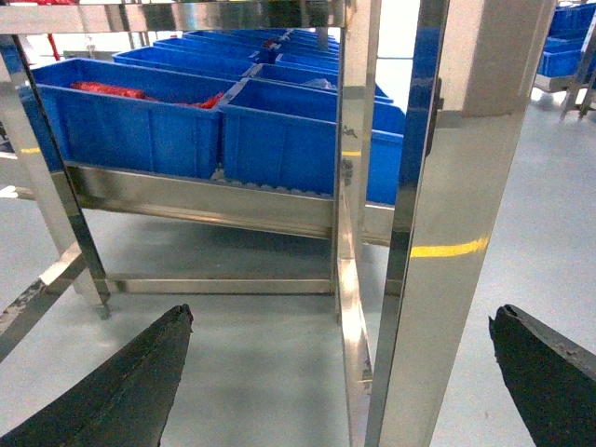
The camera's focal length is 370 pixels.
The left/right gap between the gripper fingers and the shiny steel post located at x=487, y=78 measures 6.1 centimetres right.
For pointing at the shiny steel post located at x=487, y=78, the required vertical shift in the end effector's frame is up.
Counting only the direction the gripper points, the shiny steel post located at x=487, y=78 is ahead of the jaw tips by 7.9 centimetres.
